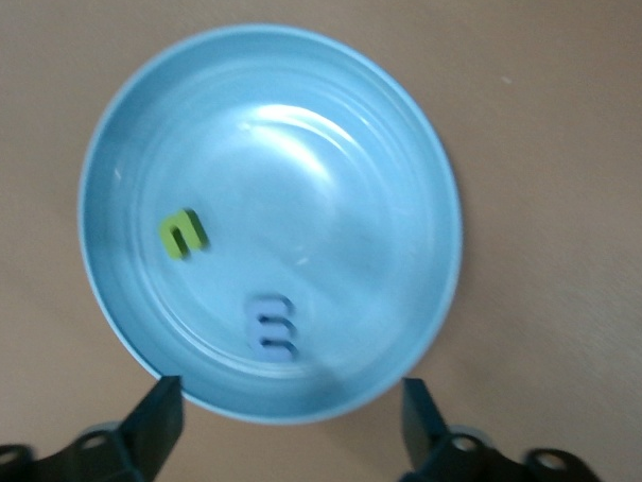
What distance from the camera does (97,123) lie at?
9.48 inches

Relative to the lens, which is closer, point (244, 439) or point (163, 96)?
point (163, 96)

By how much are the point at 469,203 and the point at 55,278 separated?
0.26 meters

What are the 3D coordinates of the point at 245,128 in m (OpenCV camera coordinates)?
(-0.040, -0.059, 0.217)

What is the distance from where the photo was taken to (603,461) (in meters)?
0.21

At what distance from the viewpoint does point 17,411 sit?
28.5 cm

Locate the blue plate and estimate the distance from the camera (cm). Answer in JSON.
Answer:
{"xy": [420, 181], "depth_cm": 19.4}

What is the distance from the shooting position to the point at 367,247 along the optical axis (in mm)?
213

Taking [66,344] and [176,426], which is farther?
[66,344]

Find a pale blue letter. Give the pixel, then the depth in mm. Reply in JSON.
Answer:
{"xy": [269, 326], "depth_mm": 229}

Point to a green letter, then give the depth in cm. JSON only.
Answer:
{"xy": [183, 233], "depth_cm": 22.8}

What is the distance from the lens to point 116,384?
0.870 feet

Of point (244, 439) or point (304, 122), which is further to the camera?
point (244, 439)

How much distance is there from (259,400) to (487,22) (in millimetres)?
223

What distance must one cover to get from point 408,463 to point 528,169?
0.17m

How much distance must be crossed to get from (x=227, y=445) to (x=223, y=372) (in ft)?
0.19

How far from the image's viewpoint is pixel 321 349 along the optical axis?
22.6 centimetres

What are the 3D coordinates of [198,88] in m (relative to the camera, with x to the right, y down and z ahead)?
(-0.063, -0.078, 0.211)

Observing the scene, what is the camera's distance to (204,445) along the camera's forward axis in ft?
0.85

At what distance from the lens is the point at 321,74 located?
0.20 m
